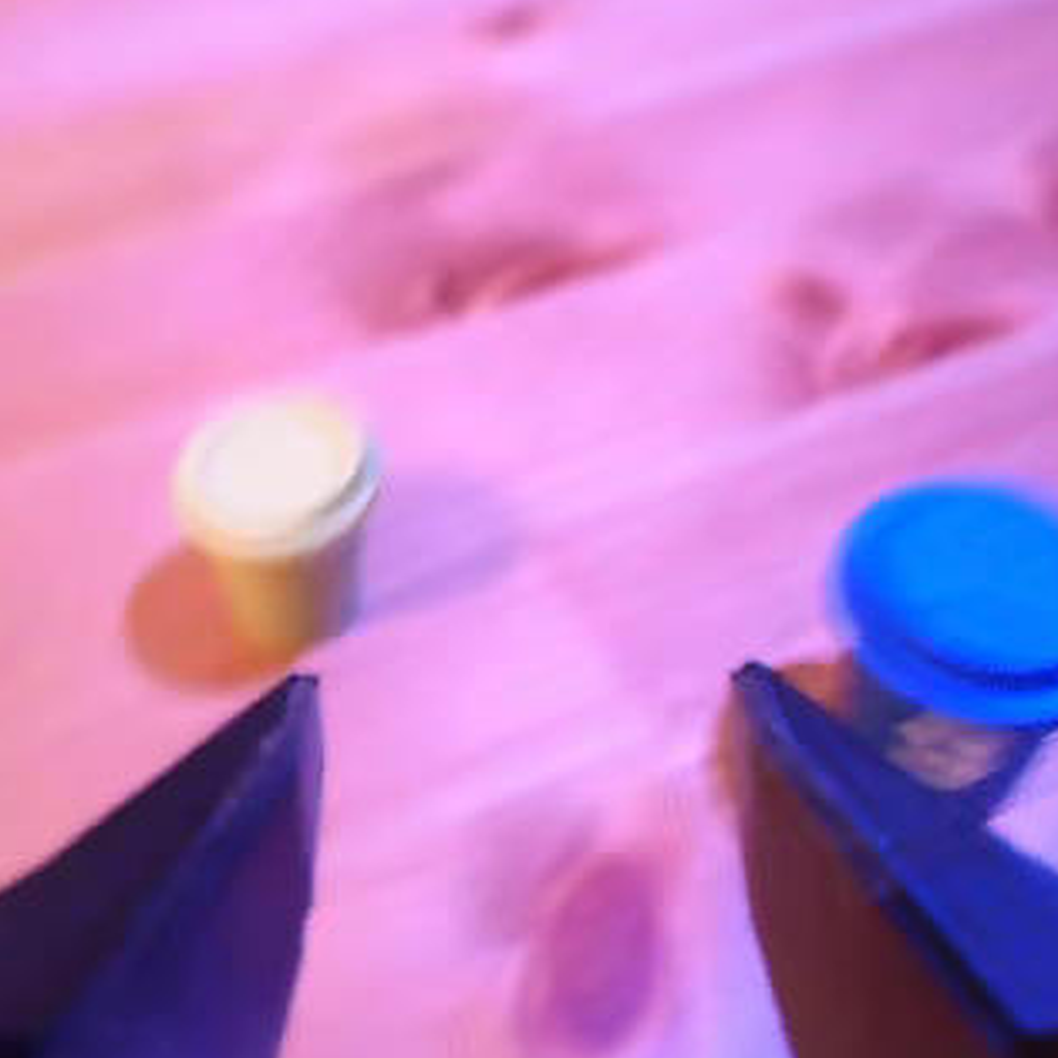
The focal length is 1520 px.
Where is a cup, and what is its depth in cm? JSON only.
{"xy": [281, 476], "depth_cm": 21.7}
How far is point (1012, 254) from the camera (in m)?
0.298
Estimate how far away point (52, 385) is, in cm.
27.5
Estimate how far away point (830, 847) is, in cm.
9.7
